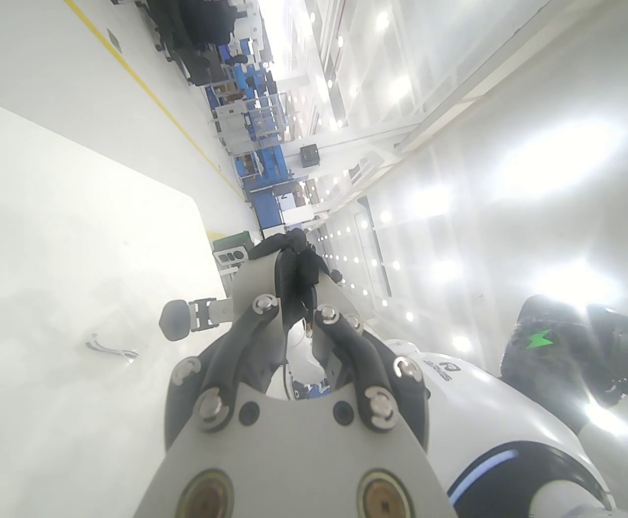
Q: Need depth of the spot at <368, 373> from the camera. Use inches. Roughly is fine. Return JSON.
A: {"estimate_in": 3}
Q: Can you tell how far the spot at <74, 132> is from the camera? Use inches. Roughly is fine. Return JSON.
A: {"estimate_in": 46}
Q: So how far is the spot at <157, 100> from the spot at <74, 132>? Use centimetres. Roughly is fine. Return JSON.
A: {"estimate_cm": 149}
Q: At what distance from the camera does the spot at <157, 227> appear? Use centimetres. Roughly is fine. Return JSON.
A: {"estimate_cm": 56}
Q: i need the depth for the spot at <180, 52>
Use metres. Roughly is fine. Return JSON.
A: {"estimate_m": 2.86}
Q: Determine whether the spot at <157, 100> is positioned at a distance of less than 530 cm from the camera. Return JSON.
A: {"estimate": true}
